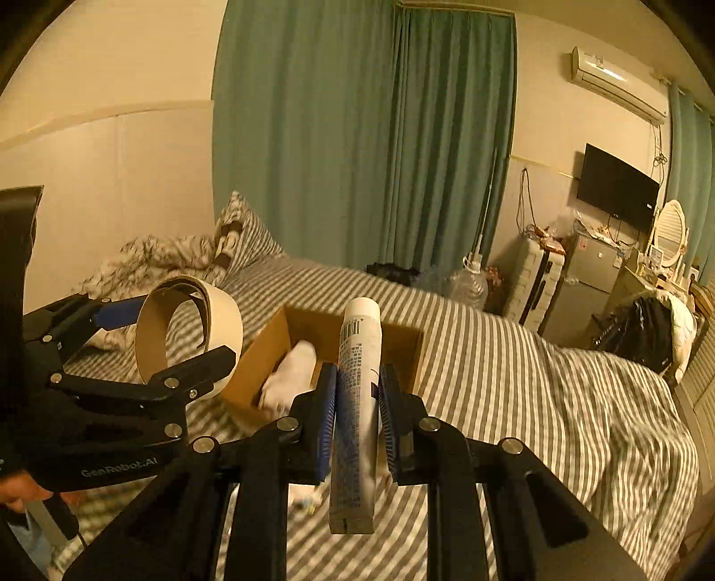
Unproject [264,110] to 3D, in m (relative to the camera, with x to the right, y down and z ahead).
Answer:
(-0.360, -0.737, 0.846)

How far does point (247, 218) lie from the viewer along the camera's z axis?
0.647 m

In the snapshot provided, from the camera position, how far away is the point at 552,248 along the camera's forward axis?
53.42 inches

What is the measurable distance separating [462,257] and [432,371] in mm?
1880

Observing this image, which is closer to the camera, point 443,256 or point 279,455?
point 279,455

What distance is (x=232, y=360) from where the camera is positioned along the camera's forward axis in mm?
139

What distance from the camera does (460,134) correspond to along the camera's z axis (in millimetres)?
1686

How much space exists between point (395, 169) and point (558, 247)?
4.425 ft

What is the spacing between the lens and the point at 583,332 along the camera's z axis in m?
1.403

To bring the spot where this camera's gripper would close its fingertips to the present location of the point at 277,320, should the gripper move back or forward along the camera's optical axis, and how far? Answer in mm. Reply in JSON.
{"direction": "forward", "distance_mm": 273}

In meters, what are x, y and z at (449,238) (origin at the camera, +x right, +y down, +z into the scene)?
(0.740, -0.493, 2.095)

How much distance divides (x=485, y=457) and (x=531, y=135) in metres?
2.211

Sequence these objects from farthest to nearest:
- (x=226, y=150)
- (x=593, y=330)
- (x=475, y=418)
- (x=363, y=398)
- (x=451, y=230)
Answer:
(x=451, y=230) → (x=593, y=330) → (x=226, y=150) → (x=475, y=418) → (x=363, y=398)

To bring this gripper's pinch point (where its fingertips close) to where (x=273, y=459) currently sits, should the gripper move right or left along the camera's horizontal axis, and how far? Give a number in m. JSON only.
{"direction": "left", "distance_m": 0.022}

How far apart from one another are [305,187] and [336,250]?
52.6 cm

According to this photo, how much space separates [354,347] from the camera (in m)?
0.120

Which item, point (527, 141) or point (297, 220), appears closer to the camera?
point (297, 220)

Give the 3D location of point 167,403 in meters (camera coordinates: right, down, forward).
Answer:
(-0.077, 0.042, 0.088)

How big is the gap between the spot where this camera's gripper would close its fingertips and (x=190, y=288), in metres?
0.123

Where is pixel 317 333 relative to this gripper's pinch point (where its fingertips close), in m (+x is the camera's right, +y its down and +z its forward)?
(-0.064, 0.017, 0.302)

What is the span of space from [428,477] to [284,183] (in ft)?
4.086

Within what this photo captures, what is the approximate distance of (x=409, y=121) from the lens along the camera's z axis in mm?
1819

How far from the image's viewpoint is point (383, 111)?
1.708 m

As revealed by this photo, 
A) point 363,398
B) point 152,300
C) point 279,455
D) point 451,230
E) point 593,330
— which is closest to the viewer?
point 279,455

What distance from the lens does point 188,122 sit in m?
0.572

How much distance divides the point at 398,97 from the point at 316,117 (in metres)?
1.047
